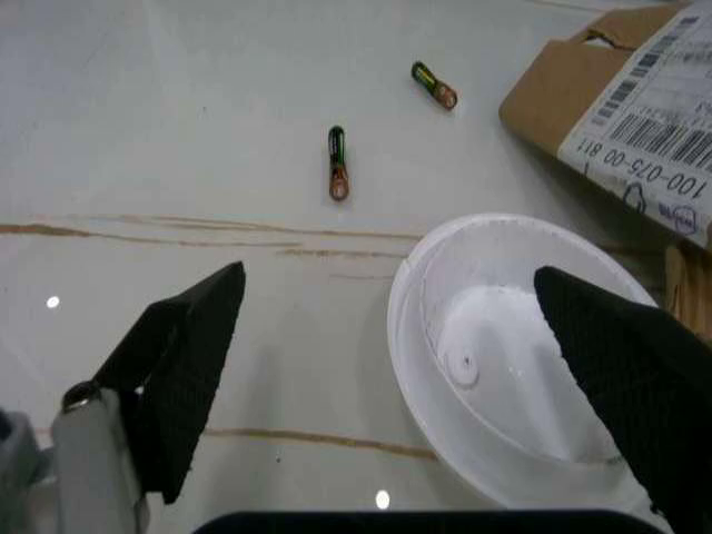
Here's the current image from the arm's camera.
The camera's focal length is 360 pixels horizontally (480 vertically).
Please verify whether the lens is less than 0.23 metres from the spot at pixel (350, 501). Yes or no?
Yes.
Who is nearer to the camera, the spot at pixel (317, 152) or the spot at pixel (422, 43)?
The spot at pixel (317, 152).
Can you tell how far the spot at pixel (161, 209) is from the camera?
About 0.171 metres.
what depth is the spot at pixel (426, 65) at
About 0.268 metres.
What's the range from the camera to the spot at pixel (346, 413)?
About 0.118 metres.
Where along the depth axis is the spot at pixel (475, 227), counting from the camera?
About 0.142 metres.
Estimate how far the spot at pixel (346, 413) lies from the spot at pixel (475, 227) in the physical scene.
About 0.073 metres.
